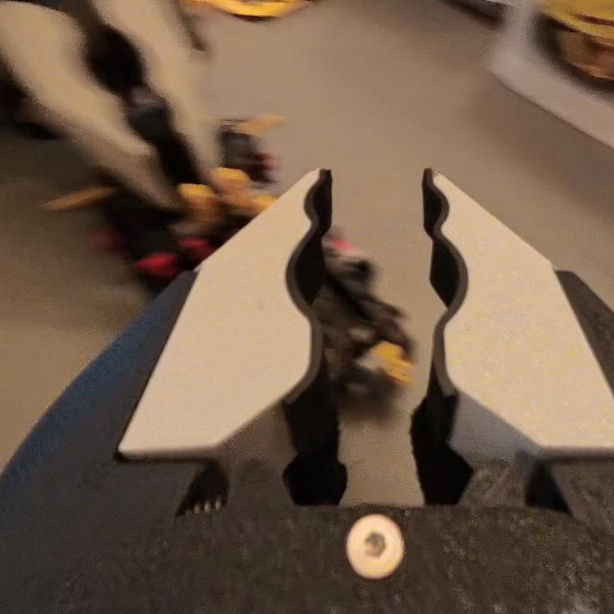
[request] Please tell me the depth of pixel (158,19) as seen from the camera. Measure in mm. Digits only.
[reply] 201
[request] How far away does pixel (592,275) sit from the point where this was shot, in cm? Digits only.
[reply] 23.6
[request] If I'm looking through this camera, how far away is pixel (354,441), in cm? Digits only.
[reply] 20.4
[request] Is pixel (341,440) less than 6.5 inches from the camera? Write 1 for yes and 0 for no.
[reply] 0
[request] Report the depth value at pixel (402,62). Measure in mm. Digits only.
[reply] 364
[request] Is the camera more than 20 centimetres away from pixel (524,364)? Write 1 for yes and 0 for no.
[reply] 0
